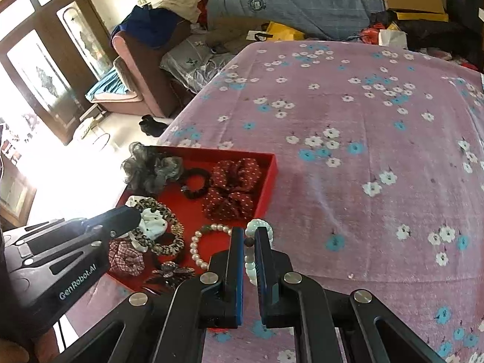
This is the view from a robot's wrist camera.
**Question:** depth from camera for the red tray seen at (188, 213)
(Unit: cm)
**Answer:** Estimated at 32.2 cm.

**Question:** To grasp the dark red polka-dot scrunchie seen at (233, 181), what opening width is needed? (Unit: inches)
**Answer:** 2.3 in wide.

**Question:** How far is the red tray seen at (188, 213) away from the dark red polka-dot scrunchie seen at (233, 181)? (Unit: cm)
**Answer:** That's roughly 8.2 cm.

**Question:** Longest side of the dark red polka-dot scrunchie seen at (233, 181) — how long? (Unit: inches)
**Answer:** That's around 3.2 in.

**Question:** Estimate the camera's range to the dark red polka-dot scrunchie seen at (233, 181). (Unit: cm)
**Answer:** Around 31.1 cm.

